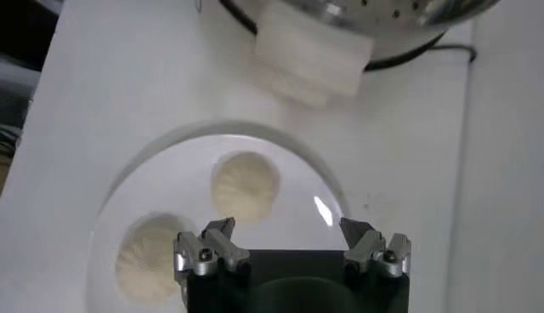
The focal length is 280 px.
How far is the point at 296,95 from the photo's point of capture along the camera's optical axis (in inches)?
13.85

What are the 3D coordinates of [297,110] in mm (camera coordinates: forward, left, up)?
(373, -29, 64)

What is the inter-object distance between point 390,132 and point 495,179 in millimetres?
160

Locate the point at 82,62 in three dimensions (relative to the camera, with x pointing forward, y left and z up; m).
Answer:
(0.332, 0.232, 0.114)

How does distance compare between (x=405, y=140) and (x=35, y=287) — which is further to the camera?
(x=405, y=140)

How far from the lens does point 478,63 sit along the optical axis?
17.05 inches

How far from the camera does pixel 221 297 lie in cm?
12.9

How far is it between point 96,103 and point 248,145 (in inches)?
7.41

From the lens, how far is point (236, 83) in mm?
362

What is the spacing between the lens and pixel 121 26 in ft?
1.128

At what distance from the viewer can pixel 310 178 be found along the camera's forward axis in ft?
1.135

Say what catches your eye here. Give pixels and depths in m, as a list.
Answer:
- plate (289, 191): 0.351 m

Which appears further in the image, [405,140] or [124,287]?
[405,140]

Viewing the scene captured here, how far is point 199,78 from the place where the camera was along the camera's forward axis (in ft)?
1.164

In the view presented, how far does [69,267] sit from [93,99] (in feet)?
0.633

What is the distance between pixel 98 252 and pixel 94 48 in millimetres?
240

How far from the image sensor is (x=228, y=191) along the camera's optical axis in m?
0.341

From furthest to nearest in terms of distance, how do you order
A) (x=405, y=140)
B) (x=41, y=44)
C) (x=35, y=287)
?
1. (x=41, y=44)
2. (x=405, y=140)
3. (x=35, y=287)
